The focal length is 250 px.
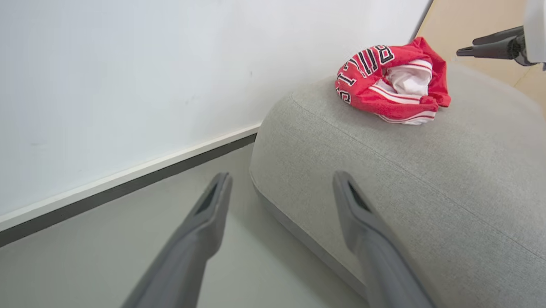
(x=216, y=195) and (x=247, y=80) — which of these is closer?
(x=216, y=195)

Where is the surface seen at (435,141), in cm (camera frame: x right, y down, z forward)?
(26.3, -2.0, 39.1)

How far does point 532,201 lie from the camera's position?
0.328m

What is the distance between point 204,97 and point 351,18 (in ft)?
2.048

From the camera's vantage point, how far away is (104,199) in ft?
1.863

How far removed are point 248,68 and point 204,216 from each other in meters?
0.645

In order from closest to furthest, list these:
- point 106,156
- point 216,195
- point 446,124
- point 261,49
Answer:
point 216,195 < point 446,124 < point 106,156 < point 261,49

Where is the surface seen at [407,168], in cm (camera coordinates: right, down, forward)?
(20.0, 2.2, 36.4)

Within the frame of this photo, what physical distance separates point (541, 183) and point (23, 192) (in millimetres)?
873

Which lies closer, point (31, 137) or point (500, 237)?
point (500, 237)

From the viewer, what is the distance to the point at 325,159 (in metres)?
0.420

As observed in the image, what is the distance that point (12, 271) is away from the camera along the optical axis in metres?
0.424

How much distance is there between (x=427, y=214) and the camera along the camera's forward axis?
1.116 feet

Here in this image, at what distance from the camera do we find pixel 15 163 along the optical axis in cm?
40.2

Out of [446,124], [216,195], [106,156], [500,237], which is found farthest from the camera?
[106,156]

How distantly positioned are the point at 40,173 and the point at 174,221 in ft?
0.875

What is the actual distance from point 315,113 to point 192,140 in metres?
0.376

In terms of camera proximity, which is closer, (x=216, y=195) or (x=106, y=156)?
(x=216, y=195)

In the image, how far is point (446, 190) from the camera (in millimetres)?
340

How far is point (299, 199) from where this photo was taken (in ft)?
1.572

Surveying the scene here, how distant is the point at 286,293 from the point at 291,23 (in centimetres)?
68.0

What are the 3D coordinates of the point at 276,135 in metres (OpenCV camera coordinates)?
(0.008, -0.035, 0.481)

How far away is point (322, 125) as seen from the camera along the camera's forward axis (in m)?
0.428
